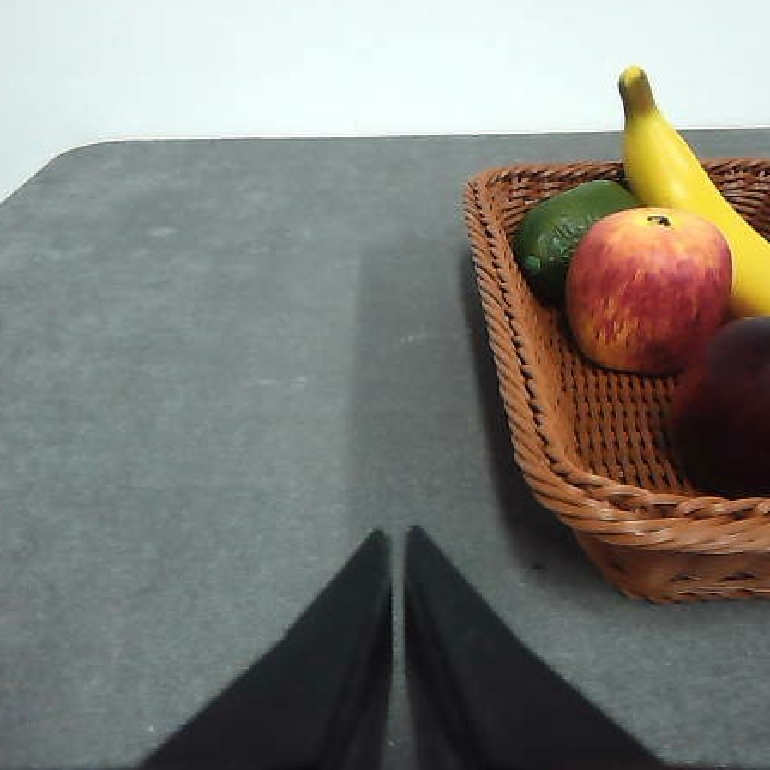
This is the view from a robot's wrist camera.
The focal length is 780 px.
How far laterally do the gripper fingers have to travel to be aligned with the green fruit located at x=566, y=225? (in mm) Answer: 82 millimetres right
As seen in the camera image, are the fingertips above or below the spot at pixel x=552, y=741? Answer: Above
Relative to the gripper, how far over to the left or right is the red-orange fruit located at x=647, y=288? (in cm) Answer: 10.1 centimetres right
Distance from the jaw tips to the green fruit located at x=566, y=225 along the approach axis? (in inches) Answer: 11.0 inches
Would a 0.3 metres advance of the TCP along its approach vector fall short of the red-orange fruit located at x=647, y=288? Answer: No
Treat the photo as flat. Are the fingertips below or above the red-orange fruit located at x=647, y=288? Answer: Below
